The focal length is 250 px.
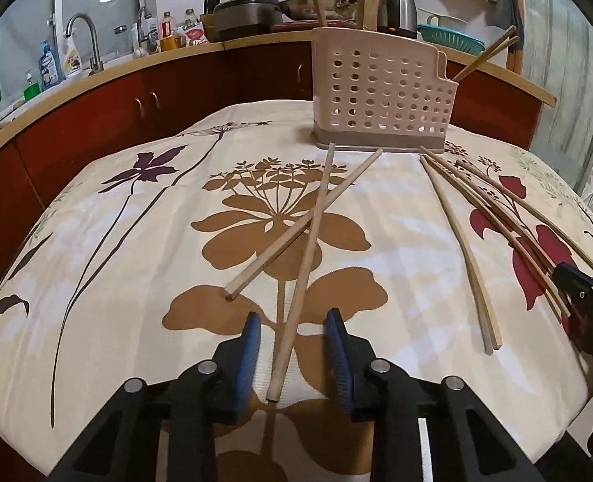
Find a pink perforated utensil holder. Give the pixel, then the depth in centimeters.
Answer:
(381, 100), 23.8 centimeters

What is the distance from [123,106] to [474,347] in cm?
83.1

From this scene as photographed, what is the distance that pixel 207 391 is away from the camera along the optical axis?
6.2cm

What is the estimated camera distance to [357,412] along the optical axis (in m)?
0.059

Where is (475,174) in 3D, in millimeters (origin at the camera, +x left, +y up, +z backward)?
(-231, 90, -258)

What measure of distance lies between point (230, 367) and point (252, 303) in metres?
0.061

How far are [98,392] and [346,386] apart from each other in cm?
13.5

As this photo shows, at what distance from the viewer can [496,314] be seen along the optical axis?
12.0 centimetres

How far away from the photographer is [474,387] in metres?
0.091

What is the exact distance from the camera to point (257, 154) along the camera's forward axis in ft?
0.902

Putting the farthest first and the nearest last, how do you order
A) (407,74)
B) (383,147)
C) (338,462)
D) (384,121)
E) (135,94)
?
(135,94) > (383,147) > (384,121) > (407,74) > (338,462)

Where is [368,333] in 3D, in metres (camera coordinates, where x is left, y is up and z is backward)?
(-0.038, -0.048, -0.121)

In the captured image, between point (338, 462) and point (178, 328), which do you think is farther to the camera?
point (178, 328)

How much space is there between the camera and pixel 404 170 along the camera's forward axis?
248mm

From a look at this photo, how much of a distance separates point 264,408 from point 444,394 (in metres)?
0.077

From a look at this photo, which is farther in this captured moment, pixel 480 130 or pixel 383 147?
pixel 480 130

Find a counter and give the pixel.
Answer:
(126,67)

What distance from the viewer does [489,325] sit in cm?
11.1

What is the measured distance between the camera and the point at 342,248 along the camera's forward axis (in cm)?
16.4
